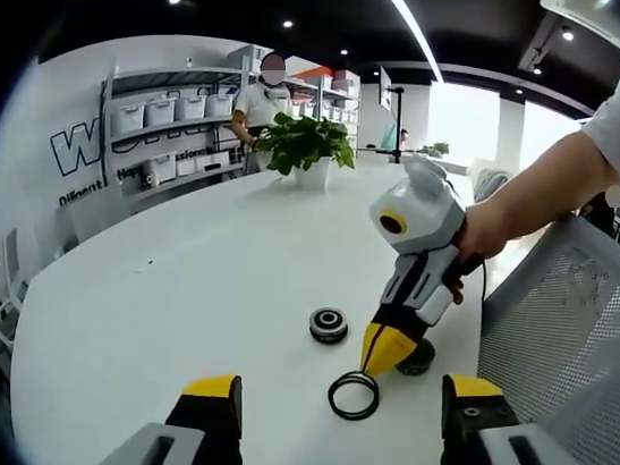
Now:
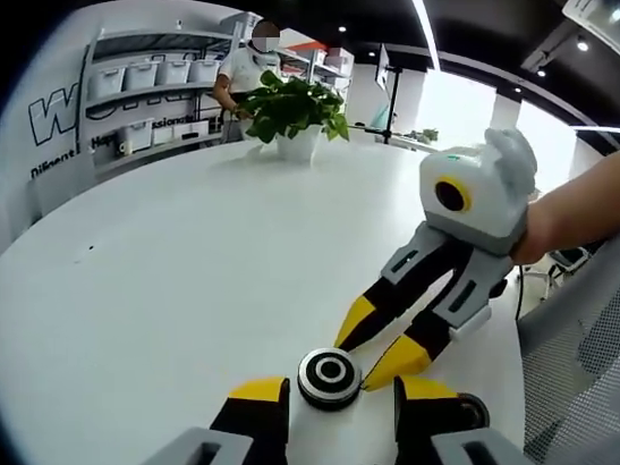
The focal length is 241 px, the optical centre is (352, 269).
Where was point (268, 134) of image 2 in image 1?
[285, 167]
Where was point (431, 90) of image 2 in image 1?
[437, 102]
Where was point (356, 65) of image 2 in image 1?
[363, 85]
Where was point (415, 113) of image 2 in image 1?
[425, 128]
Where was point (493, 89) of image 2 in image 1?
[496, 93]
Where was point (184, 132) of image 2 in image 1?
[206, 163]
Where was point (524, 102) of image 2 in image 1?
[527, 103]
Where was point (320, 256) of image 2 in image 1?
[329, 261]
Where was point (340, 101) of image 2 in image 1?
[344, 133]
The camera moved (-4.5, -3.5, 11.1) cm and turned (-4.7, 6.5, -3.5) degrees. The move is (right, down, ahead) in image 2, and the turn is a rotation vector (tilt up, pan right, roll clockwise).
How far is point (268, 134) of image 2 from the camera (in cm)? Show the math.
Same point in image 1: (285, 167)
Lens distortion: too large to triangulate
Depth: about 61.9 cm
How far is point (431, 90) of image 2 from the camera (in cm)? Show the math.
Same point in image 1: (437, 102)
Lens distortion: too large to triangulate
Depth: about 378.1 cm
